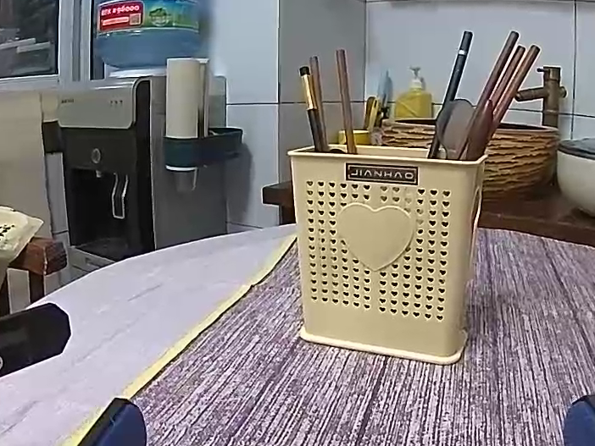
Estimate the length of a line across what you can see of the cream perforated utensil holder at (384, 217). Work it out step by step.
Physical span ≈ 13.3 cm
Edges: (298, 242), (472, 259)
Apparent span = √((472 − 298)² + (259 − 242)²) = 175 px
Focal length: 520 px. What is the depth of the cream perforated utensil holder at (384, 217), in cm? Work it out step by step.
Depth = focal length × physical span ÷ apparent span = 520 × 13.3 ÷ 175 = 39.5 cm
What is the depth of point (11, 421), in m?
0.282
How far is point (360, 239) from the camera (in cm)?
38.3
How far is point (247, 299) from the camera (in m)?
0.506
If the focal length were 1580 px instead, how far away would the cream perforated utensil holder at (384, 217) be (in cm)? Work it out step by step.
Depth = focal length × physical span ÷ apparent span = 1580 × 13.3 ÷ 175 = 120.1 cm
